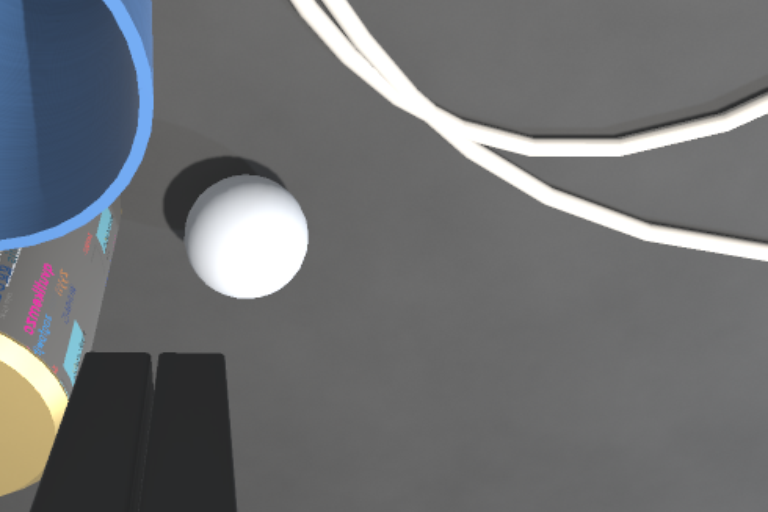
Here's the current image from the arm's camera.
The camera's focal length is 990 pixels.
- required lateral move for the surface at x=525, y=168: right
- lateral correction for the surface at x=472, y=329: right
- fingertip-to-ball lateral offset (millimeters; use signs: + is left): -4
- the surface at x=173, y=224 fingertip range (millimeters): 270
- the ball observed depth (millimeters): 320
